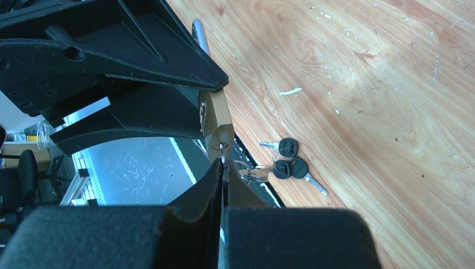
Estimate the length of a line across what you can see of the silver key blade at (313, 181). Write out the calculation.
True span ~ 3.5 cm
Endpoints: (305, 175), (327, 192)
Apparent span = sqrt((327 - 305)**2 + (192 - 175)**2) = 28 px
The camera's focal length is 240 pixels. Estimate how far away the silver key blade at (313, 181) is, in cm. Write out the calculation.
Distance from the camera = focal length * true span / apparent span = 240 * 3.5 / 28 = 30.0 cm
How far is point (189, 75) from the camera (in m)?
0.14
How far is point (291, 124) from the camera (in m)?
0.34
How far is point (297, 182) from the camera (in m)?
0.33
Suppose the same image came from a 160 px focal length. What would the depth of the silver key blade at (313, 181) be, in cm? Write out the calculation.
Distance from the camera = focal length * true span / apparent span = 160 * 3.5 / 28 = 20.0 cm
